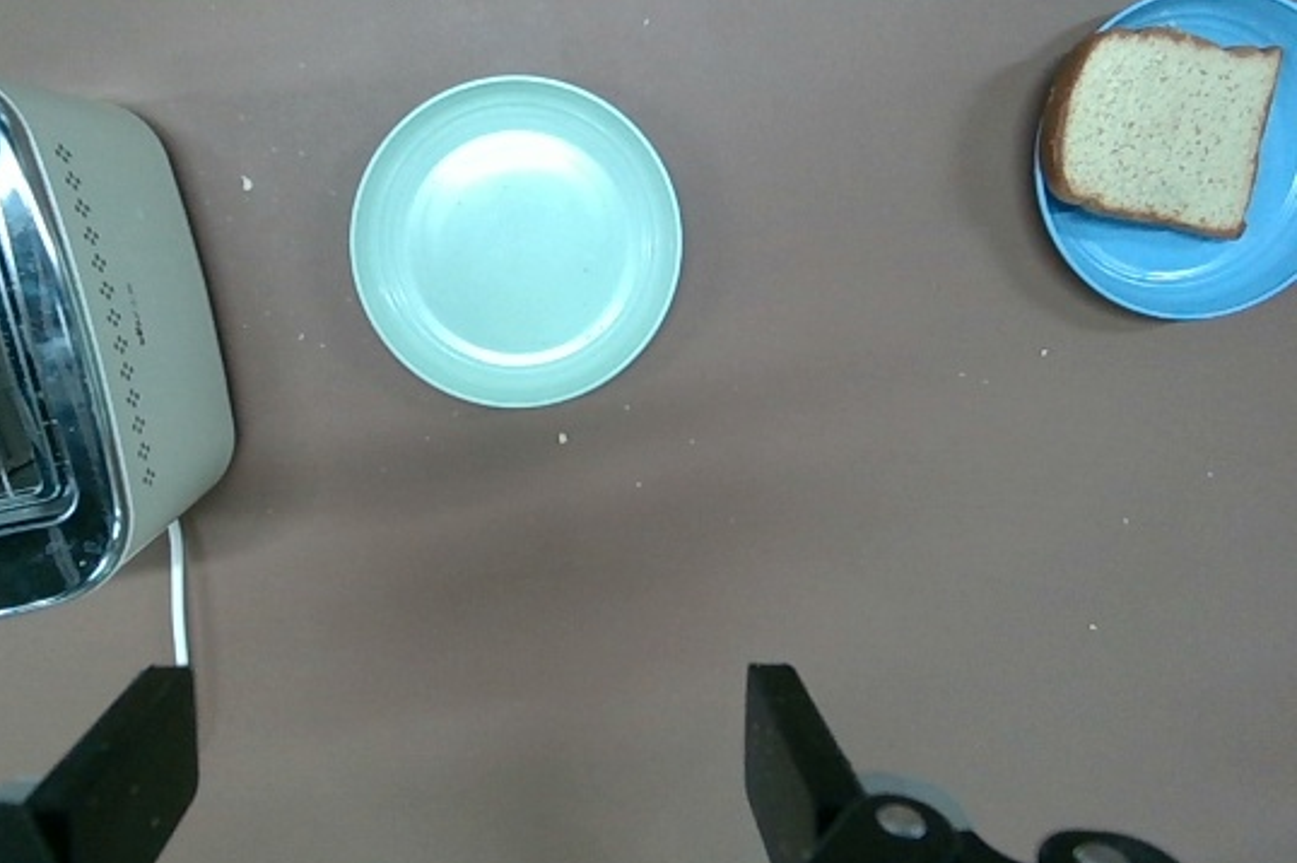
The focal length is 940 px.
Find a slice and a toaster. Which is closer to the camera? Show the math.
Slice: pixel (1155, 116), depth ≈ 53.8 cm
Toaster: pixel (8, 218), depth ≈ 40.1 cm
Comparison: 40.1 < 53.8
Answer: toaster
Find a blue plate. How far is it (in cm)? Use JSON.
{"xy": [1165, 273], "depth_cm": 57.8}
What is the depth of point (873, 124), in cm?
57.6
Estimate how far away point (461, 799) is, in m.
0.639
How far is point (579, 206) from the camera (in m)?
0.574
